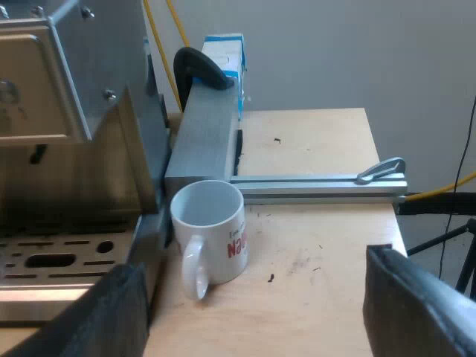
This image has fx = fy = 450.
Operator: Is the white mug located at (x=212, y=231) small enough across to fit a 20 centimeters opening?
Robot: yes
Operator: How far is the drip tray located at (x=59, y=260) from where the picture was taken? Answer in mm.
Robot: 510 millimeters
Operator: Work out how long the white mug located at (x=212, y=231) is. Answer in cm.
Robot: 12.2 centimeters
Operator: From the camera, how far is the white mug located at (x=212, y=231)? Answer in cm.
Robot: 48.0 centimeters
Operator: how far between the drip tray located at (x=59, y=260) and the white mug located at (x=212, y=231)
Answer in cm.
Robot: 17.8 centimeters
